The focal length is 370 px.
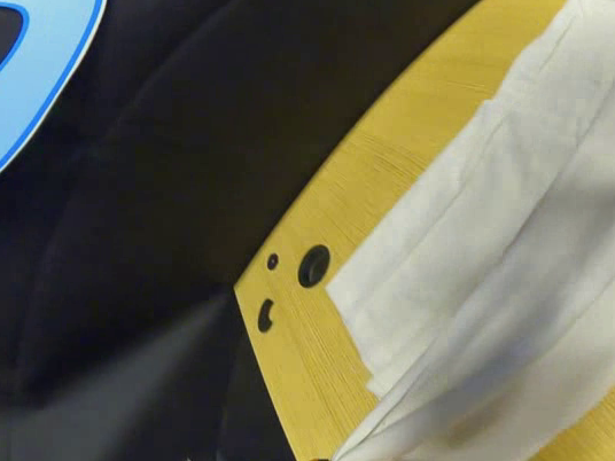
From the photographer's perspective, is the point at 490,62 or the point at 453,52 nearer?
the point at 490,62

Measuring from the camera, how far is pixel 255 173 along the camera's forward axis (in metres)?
0.457

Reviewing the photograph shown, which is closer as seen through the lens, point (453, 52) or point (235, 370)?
point (453, 52)

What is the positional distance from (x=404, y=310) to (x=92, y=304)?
15.20 inches

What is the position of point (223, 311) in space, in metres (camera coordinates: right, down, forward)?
(-0.137, 0.143, 0.566)

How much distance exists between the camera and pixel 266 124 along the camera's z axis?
0.416 m

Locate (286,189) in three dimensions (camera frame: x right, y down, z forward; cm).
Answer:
(-3.0, -6.5, 50.8)

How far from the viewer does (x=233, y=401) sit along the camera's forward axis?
0.549 metres

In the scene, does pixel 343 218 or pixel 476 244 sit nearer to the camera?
pixel 476 244

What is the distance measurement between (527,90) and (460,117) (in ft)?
0.284

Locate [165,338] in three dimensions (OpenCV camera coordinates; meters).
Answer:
(-0.219, 0.178, 0.507)

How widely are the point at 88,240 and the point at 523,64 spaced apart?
521mm

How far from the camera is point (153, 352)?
49.2 centimetres

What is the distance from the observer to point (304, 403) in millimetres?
327

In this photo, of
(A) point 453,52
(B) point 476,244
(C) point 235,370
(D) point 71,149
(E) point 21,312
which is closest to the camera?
(B) point 476,244

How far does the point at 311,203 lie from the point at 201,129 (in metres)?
0.195

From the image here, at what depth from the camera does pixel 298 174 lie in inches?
19.68

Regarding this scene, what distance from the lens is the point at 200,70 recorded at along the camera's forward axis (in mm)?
329

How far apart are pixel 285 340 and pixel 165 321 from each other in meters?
0.217

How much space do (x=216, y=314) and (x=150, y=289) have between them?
0.133 meters

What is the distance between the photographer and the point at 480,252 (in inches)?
10.05

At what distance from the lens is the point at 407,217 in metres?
0.342

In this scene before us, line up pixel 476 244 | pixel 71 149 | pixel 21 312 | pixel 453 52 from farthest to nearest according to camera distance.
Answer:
pixel 453 52 → pixel 21 312 → pixel 71 149 → pixel 476 244
